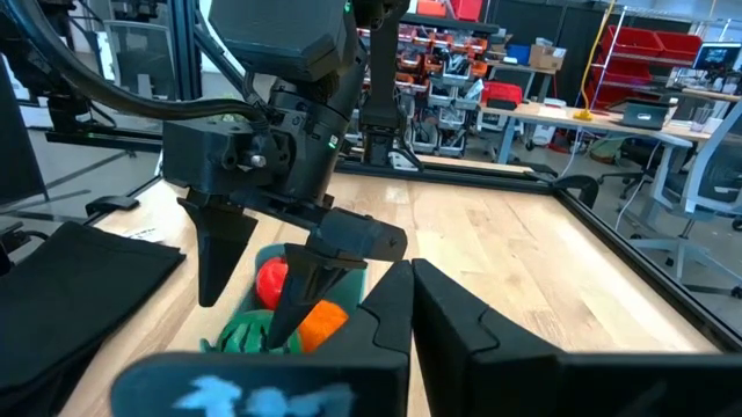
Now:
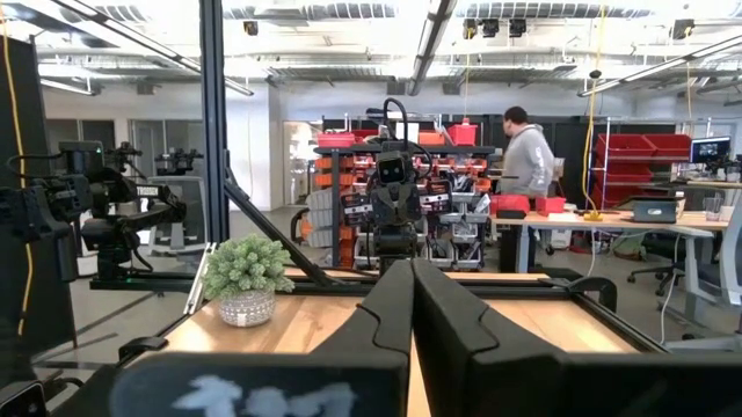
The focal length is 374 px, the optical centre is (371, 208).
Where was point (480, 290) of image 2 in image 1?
[463, 177]
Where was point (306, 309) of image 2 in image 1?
hidden
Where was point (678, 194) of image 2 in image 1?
[672, 100]
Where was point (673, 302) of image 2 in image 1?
[632, 206]
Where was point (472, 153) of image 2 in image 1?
[473, 31]
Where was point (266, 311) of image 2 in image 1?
hidden
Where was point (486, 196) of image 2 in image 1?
[479, 81]
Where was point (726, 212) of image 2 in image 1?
[712, 124]
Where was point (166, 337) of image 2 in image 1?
[137, 198]
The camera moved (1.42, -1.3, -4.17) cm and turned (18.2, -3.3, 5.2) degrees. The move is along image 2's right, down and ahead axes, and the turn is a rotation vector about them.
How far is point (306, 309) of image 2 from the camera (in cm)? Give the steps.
In image 1: hidden, so can't triangulate
Depth by eye ≈ 70.5 cm
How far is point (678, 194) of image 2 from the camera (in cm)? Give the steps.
In image 1: (672, 100)
Lens distortion: small
With the camera's turn undone = (672, 100) rotated by (-18.2, 3.3, -5.2) degrees = (686, 192)
Shift in x = 686 − 678 = 8 px, too small to triangulate
Depth by eye ≈ 240.3 cm
